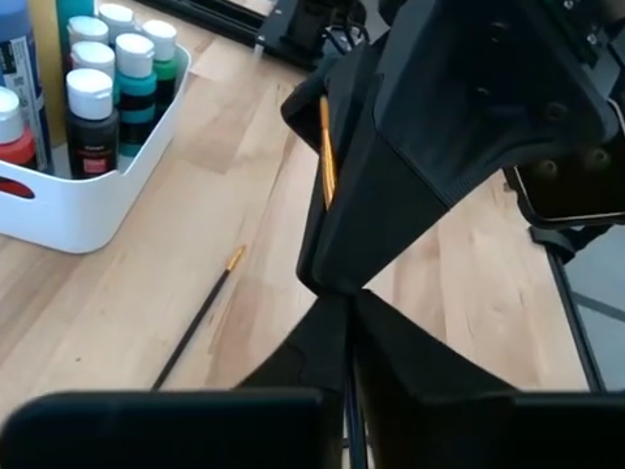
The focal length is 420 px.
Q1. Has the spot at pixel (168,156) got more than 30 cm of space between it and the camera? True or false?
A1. true

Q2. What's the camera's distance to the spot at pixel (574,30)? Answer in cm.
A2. about 9.6 cm

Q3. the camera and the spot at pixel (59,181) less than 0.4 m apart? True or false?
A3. true

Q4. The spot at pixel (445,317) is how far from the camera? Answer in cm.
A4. about 38.6 cm

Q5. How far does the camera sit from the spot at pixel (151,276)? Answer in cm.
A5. about 31.3 cm

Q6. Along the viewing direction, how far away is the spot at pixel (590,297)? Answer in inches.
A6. about 76.0 in

